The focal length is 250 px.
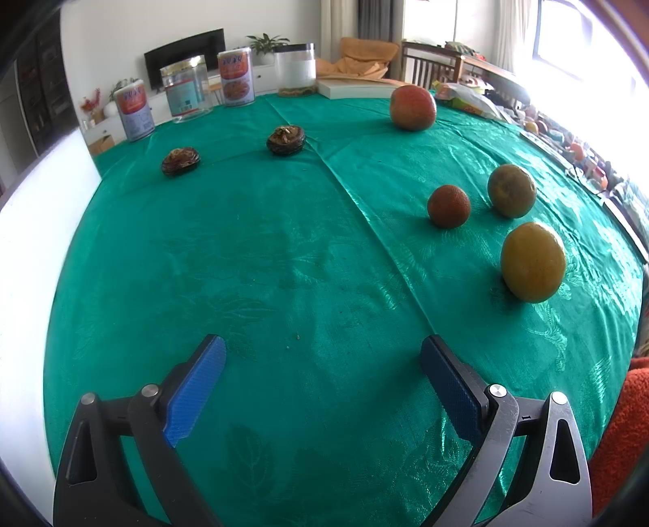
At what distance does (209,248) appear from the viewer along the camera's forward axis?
0.513 feet

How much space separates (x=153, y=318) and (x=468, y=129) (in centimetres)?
48.6

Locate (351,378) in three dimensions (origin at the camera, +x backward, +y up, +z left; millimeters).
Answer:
(-105, -50, -14)

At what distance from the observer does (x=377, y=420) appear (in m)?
0.092

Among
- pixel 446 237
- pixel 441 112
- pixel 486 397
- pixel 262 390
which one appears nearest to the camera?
pixel 486 397

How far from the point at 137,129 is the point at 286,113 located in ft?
0.968

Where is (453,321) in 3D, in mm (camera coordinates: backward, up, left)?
(-121, -29, -72)

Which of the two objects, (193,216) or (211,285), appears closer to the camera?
(211,285)

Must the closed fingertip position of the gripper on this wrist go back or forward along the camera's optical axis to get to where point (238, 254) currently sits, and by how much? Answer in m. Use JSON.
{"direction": "forward", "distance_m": 0.021}

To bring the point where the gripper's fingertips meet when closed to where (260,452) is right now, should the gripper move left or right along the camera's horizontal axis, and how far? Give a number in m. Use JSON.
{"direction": "left", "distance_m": 0.026}

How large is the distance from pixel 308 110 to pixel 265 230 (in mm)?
286

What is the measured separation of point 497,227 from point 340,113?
0.280 m

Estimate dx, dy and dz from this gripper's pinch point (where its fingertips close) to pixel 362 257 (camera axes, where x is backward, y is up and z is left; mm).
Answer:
(-19, 41, -25)

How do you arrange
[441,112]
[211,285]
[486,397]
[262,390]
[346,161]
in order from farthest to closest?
1. [441,112]
2. [346,161]
3. [211,285]
4. [262,390]
5. [486,397]

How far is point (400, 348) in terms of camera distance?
11.3 centimetres

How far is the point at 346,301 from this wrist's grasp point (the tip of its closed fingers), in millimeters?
22

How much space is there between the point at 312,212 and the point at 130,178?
0.259 metres

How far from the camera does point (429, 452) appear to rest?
80 mm

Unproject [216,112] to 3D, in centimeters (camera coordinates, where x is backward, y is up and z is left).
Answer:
(-37.8, 29.4, 19.8)

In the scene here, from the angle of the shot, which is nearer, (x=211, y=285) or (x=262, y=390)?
(x=262, y=390)

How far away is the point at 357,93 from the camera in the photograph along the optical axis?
396mm

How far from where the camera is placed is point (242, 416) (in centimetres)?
9.4

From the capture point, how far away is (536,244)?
0.104 metres

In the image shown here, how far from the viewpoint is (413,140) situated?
267 millimetres

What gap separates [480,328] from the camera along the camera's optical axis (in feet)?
0.382

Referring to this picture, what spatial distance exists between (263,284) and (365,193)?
0.362 ft
